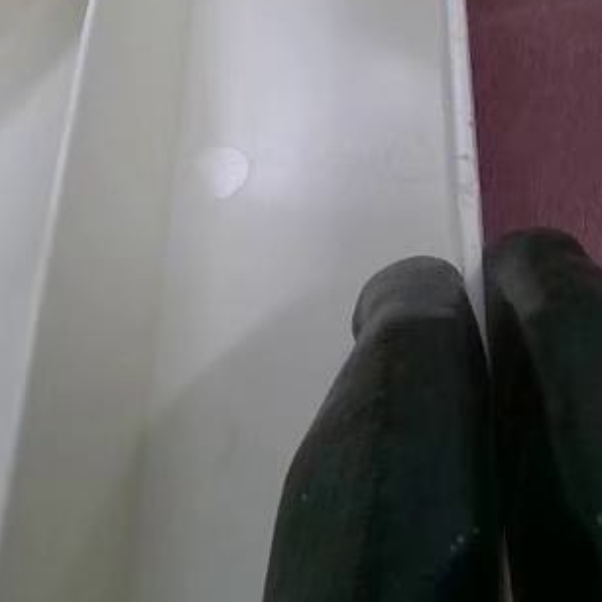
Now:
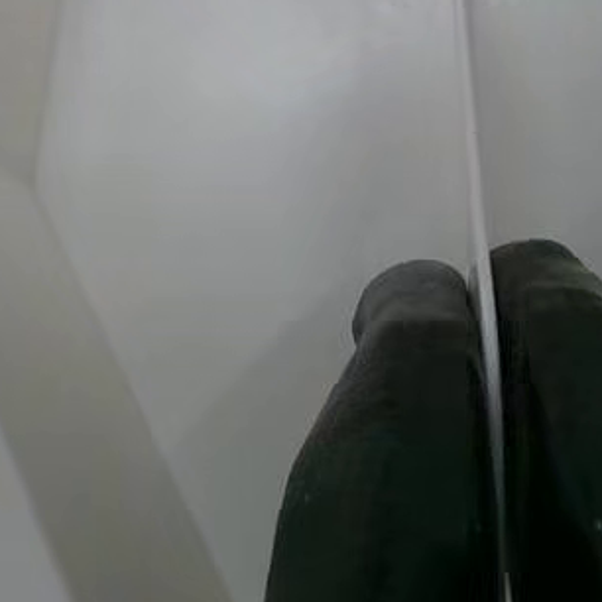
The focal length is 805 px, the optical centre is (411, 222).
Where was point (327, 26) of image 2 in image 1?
hidden
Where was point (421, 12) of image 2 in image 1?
hidden
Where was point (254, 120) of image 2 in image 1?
hidden
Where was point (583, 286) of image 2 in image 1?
on the gripper
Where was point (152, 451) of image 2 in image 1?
out of view
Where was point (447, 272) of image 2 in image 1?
on the gripper
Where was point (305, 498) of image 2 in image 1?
on the gripper
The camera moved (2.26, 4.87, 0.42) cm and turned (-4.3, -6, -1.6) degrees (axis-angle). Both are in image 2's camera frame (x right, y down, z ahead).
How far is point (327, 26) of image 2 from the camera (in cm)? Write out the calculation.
In image 1: hidden, so can't triangulate
Depth by eye ~ 13.8 cm
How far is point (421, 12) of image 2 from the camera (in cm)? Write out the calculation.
In image 1: hidden, so can't triangulate
Depth by eye ~ 13.7 cm
